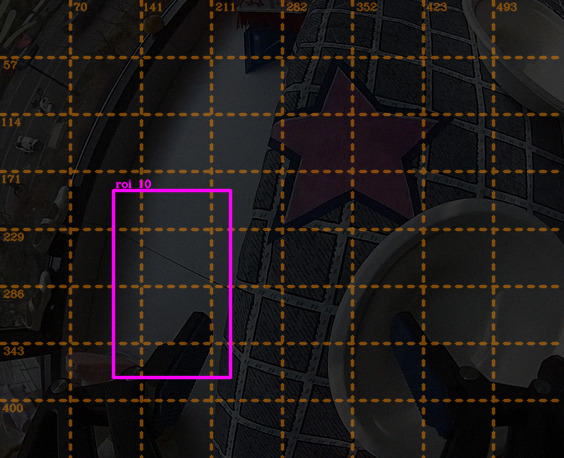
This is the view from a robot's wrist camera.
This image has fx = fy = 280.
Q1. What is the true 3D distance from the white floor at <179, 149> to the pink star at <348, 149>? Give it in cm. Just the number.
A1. 100.1

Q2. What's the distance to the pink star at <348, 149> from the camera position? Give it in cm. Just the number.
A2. 17.2

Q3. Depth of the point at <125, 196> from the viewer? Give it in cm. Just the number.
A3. 107.9

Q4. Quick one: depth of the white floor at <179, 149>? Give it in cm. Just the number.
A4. 102.9

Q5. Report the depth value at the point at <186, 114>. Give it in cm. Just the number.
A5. 105.0

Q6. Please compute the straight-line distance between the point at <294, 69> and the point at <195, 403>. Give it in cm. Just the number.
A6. 99.0

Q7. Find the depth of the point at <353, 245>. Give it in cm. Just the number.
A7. 16.2

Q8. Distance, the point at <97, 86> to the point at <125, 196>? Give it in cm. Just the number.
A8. 52.1

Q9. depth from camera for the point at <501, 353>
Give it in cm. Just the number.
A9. 12.4

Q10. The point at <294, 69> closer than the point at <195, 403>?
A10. Yes.

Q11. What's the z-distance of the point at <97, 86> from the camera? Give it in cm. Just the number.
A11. 92.0

